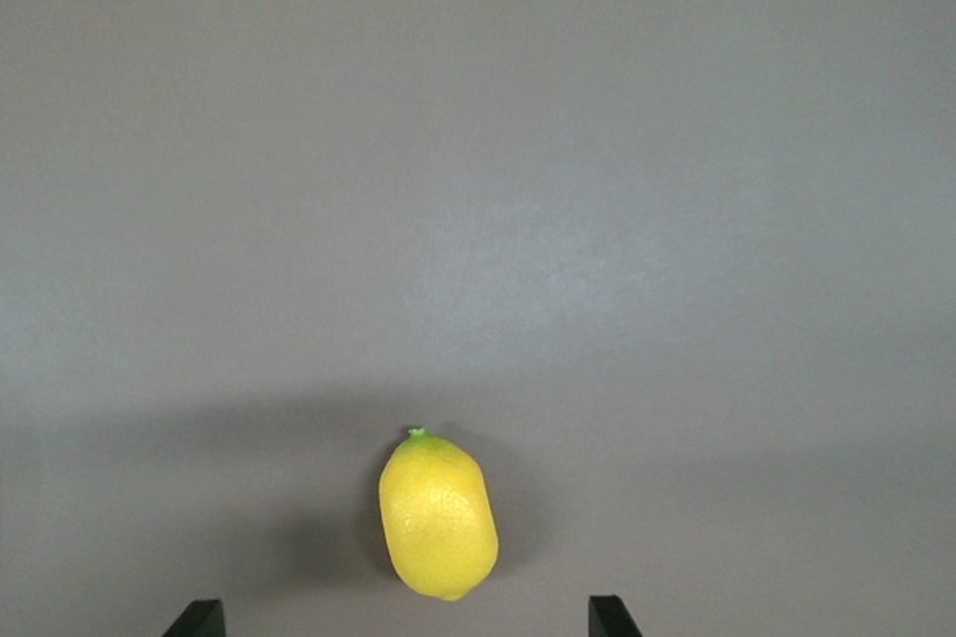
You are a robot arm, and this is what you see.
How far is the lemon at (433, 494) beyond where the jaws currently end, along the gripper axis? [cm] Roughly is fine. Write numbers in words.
fourteen centimetres
